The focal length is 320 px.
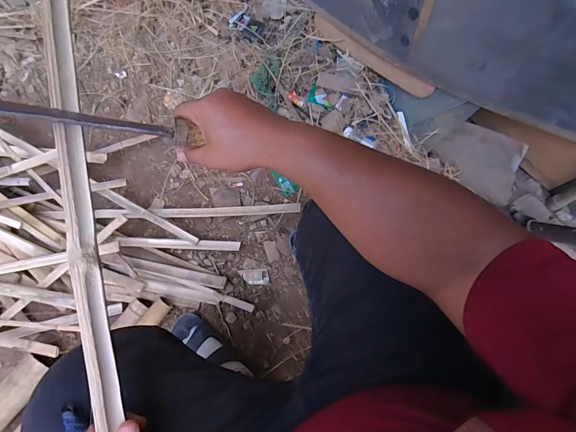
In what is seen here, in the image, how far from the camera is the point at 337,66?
92.8 cm

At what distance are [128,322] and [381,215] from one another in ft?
2.15

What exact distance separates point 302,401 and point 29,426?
291 mm

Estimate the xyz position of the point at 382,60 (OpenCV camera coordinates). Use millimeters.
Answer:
(248, -407, 819)

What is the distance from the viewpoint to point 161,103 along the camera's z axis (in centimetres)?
95.7

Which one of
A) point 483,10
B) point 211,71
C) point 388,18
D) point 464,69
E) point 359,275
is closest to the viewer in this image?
point 359,275

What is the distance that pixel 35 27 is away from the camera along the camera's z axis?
1.03 meters

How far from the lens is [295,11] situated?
39.14 inches

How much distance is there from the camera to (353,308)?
368mm

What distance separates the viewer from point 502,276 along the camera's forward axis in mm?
248

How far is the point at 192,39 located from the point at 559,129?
0.99 meters

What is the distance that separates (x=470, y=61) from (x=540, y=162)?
1.081 ft

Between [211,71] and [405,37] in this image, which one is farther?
[211,71]

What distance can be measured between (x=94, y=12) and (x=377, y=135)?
992 mm

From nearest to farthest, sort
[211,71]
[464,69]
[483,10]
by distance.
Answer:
[483,10] → [464,69] → [211,71]

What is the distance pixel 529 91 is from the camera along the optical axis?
595mm

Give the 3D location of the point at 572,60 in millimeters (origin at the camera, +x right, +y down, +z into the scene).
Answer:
(465, -256, 508)

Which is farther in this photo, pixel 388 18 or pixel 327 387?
pixel 388 18

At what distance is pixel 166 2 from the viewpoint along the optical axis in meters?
1.00

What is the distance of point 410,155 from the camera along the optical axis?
851mm

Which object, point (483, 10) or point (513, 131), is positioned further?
point (513, 131)

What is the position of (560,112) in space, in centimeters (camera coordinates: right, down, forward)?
(52.7, -20.1, 60.5)

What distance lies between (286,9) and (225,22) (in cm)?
20.3
